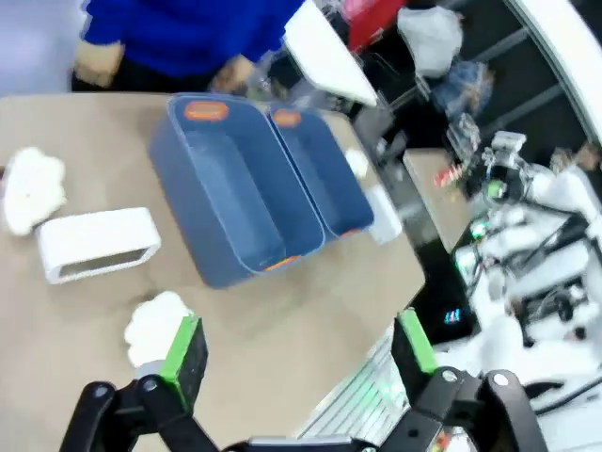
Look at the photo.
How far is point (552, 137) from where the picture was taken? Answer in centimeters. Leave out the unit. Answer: 325.3
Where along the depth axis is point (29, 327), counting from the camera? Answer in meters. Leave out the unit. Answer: 0.266
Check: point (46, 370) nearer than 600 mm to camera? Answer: yep
